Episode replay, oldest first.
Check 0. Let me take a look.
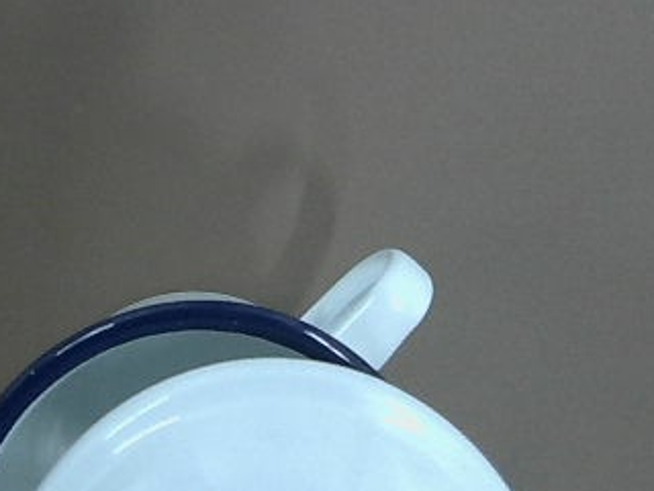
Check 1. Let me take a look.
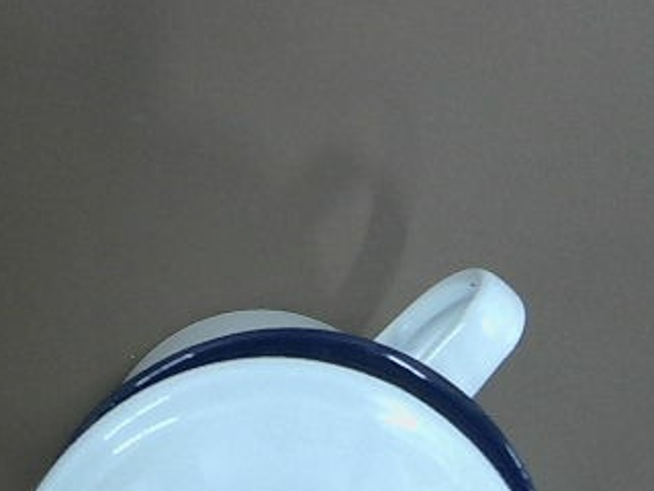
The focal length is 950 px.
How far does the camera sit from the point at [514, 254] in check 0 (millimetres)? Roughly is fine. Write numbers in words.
Three hundred twenty-one millimetres.
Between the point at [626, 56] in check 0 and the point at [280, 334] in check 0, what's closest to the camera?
The point at [280, 334] in check 0.
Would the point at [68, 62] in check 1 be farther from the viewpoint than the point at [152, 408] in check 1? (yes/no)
Yes.
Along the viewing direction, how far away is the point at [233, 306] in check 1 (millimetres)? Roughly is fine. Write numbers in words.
Two hundred ninety-six millimetres.
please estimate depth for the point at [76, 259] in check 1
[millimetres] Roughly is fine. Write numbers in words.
Two hundred eighty-nine millimetres.
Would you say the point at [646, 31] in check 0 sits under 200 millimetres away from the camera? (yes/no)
No.
